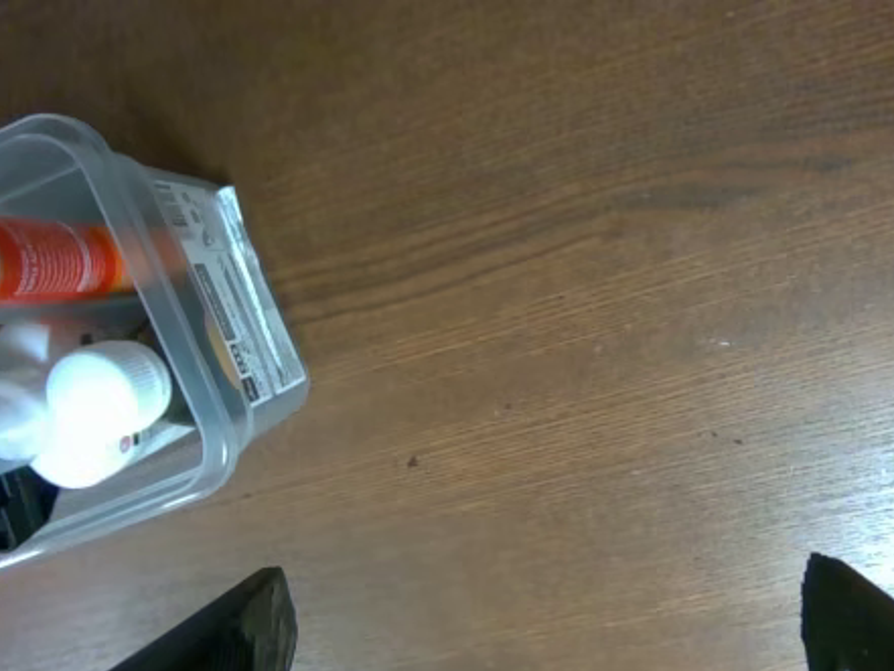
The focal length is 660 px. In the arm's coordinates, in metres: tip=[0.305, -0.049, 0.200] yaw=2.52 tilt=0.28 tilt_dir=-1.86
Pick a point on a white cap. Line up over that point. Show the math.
White cap: pixel (110, 382)
Where the gripper would land: (566, 364)
Offset right in the picture ~ -0.139 m
Offset up in the picture ~ 0.010 m (measured in the arm's xy plane; from this camera angle, the point appears below the landing spot)
Picture right, in the arm's axes = (cos(yaw), sin(yaw)) = (cos(2.52), sin(2.52)) = (-0.813, 0.582)
Picture up, in the arm's axes = (-sin(yaw), cos(yaw)) = (-0.582, -0.813)
Move = offset right * picture right + offset up * picture up = -0.139 * (-0.813, 0.582) + 0.010 * (-0.582, -0.813) = (0.107, -0.089) m
Target = tip + move = (0.305, -0.049) + (0.107, -0.089) = (0.412, -0.138) m
Length of the move = sqrt(0.107**2 + (-0.089)**2) = 0.139 m
Lined up already (within 0.02 m)? 0.139 >= 0.02, so no
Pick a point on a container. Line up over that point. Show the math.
Container: pixel (43, 173)
Where the gripper would land: (566, 364)
Offset right in the picture ~ -0.175 m
Offset up in the picture ~ 0.076 m
Picture right, in the arm's axes = (cos(yaw), sin(yaw)) = (cos(2.52), sin(2.52)) = (-0.813, 0.582)
Picture up, in the arm's axes = (-sin(yaw), cos(yaw)) = (-0.582, -0.813)
Move = offset right * picture right + offset up * picture up = -0.175 * (-0.813, 0.582) + 0.076 * (-0.582, -0.813) = (0.098, -0.164) m
Target = tip + move = (0.305, -0.049) + (0.098, -0.164) = (0.403, -0.213) m
Length of the move = sqrt(0.098**2 + (-0.164)**2) = 0.191 m
Lined up already (within 0.02 m)? 0.191 >= 0.02, so no
